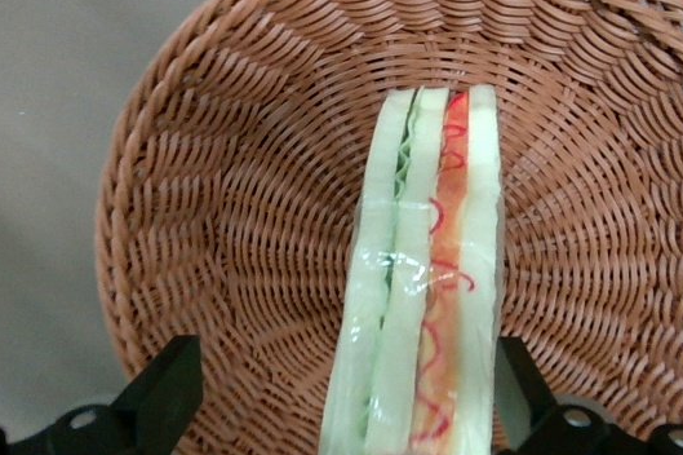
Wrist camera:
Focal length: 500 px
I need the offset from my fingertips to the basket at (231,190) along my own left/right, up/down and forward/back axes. Left 6.8 cm; up 3.3 cm; forward 9.9 cm.
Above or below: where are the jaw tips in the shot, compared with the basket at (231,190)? Below.
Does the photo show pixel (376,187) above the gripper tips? Yes.
